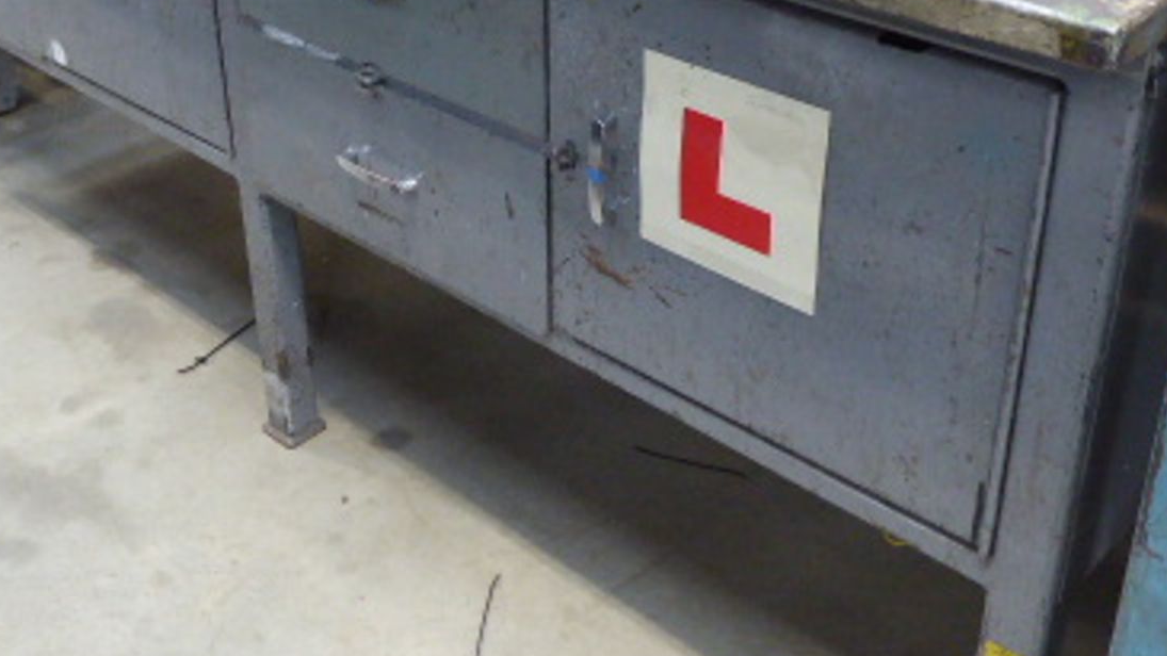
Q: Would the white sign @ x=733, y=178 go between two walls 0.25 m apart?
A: Yes.
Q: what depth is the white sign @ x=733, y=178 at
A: 174.1 cm.
